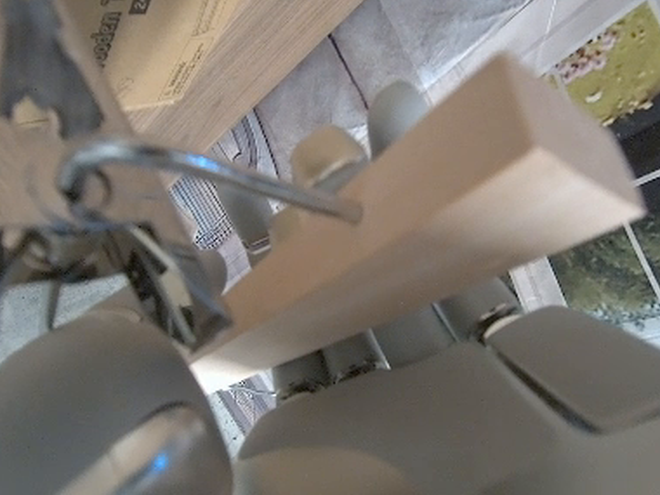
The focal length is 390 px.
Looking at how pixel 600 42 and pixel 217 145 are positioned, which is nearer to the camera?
pixel 600 42

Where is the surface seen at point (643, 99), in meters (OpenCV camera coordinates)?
(0.269, -0.116, 0.356)

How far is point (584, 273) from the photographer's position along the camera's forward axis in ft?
1.323

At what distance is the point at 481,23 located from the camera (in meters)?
0.419

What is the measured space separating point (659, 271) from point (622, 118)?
131 mm

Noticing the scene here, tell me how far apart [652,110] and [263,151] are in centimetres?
46.6

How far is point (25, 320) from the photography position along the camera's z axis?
73.6 cm

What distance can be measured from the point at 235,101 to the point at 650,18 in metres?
0.430

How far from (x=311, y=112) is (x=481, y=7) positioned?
23.1 centimetres

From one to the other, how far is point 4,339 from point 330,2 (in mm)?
786

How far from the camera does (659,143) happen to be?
35.3 cm

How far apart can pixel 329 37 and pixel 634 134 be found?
346mm

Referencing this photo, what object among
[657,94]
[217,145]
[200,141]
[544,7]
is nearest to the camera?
[657,94]

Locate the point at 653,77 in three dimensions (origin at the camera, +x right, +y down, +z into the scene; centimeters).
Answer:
(27.1, -13.0, 34.9)

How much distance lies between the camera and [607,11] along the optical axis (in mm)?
360

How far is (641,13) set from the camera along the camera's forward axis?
347mm

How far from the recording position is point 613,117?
37.1 centimetres

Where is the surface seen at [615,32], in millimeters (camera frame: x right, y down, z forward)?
(246, -170, 360)

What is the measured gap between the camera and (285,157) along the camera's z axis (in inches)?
23.42

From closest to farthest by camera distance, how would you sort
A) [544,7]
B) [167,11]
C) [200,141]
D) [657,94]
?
1. [167,11]
2. [657,94]
3. [544,7]
4. [200,141]

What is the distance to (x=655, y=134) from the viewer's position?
1.160 ft

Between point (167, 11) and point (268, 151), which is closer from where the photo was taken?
point (167, 11)

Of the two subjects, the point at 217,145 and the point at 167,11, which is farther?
the point at 217,145
